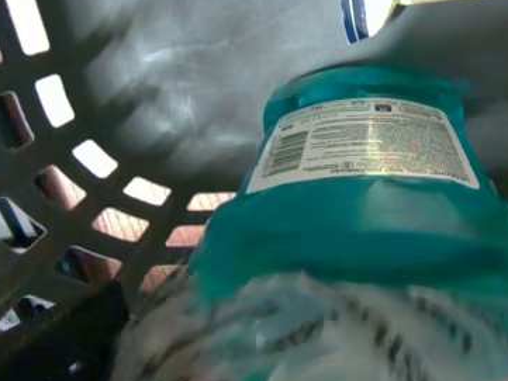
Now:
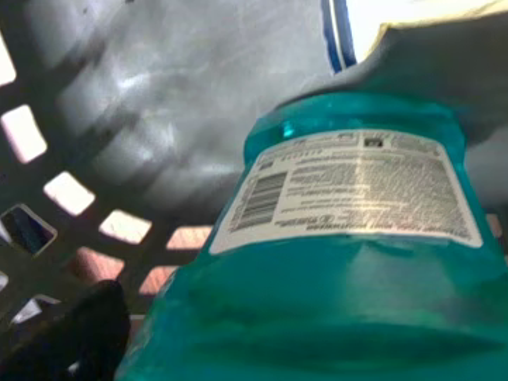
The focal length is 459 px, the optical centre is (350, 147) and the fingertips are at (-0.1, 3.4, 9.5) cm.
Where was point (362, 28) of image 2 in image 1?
[376, 1]
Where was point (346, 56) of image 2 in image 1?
[360, 29]
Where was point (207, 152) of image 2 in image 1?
[224, 123]
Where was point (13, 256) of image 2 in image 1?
[50, 210]
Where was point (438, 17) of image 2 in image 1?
out of view
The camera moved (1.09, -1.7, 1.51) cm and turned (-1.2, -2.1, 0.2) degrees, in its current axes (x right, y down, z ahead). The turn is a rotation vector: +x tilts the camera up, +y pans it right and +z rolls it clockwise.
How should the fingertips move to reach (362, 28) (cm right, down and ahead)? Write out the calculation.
Same point in image 1: (376, 1)
Lens distortion: small
Corrected for the turn = (376, 1) rotated by (1.2, 2.1, -0.2) degrees = (393, -10)
Parallax in y = -10 - 28 = -38 px
Pixels from centre = -10 - 147 = -157 px
Depth = (focal length × move down - pixels from centre × move ahead) / parallax = (459 × (-1.7) - (-157) × 1.51) / (-38) = (-780.3 - (-237.07)) / (-38) = -543.23 / (-38) = 14.3 cm
Right of the camera = (x - centre x) × depth / focal length = (362 - 350) × 14.3 / 459 = 0.4 cm
Down from the camera = (y - centre y) × depth / focal length = (28 - 147) × 14.3 / 459 = -3.7 cm
From the fingertips = (right, down, depth) - fingertips = (0.4, -3.7, 14.3) - (-0.1, 3.4, 9.5) = (0.5, -7.1, 4.8) cm
Would closing now pinch that exact spot? no
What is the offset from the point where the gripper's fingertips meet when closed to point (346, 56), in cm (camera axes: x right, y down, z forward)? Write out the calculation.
Same point in image 1: (360, 29)
Lens distortion: small
Corrected for the turn = (360, 29) rotated by (1.2, 2.1, -0.2) degrees = (377, 18)
Parallax in y = 18 - 56 = -38 px
Pixels from centre = 18 - 147 = -129 px
Depth = (focal length × move down - pixels from centre × move ahead) / parallax = (459 × (-1.7) - (-129) × 1.51) / (-38) = (-780.3 - (-194.79)) / (-38) = -585.51 / (-38) = 15.4 cm
Right of the camera = (x - centre x) × depth / focal length = (346 - 350) × 15.4 / 459 = -0.1 cm
Down from the camera = (y - centre y) × depth / focal length = (56 - 147) × 15.4 / 459 = -3.1 cm
From the fingertips = (right, down, depth) - fingertips = (-0.1, -3.1, 15.4) - (-0.1, 3.4, 9.5) = (0.0, -6.5, 5.9) cm
Would closing now pinch that exact spot? no
